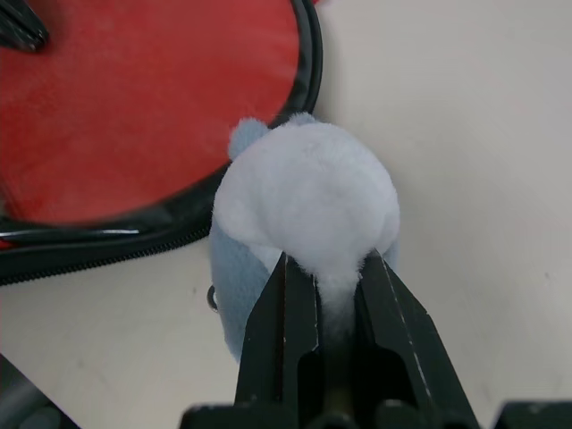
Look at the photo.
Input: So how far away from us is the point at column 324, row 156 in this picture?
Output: ~7.9 cm
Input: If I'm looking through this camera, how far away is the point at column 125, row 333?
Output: ~16.5 cm
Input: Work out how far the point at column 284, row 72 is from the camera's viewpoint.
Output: ~19.1 cm
